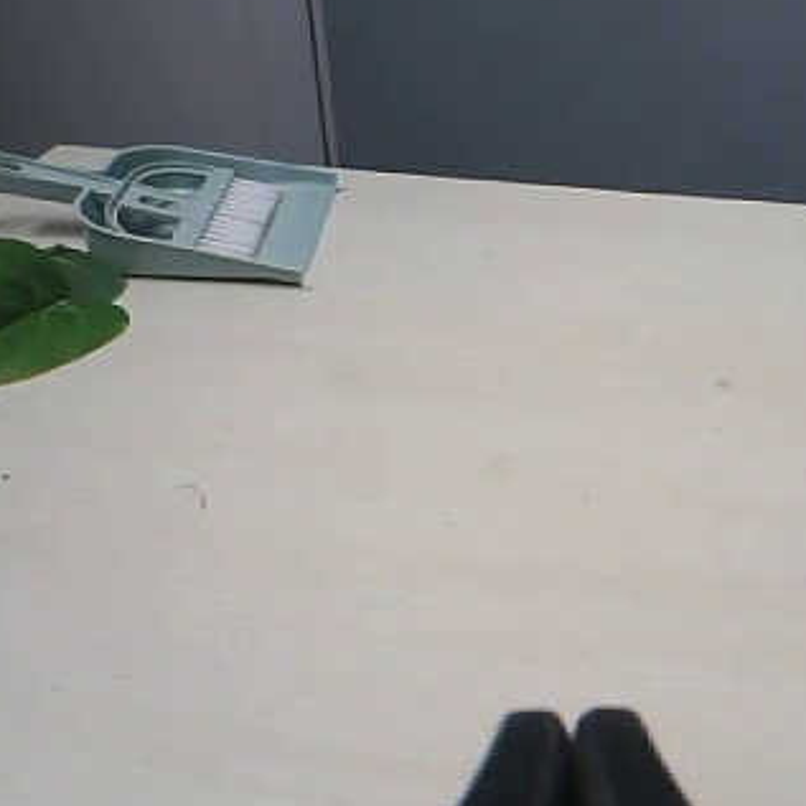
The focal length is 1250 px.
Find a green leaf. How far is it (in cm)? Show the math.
Position in the image: (92, 280)
Edges: (54, 263), (118, 295)
Size in pixels = √((118 − 54)² + (295 − 263)²) = 72 px
Real size ≈ 3.2 cm
Depth = focal length × real size ÷ size in pixels = 1250 × 3.2 ÷ 72 = 55.6 cm
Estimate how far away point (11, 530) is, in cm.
43.4
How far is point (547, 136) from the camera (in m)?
0.997
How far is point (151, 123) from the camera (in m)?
1.132
